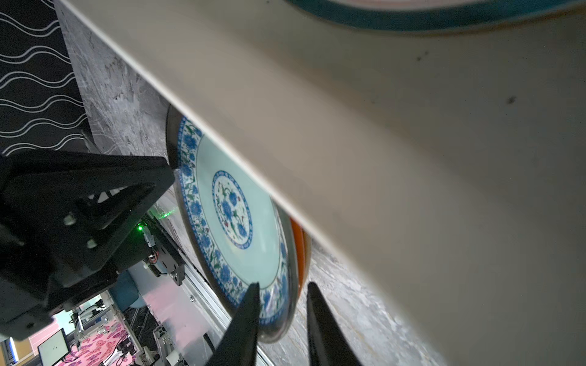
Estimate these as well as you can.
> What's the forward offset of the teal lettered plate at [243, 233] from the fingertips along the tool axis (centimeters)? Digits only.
5.1
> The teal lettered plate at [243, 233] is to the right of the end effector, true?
No
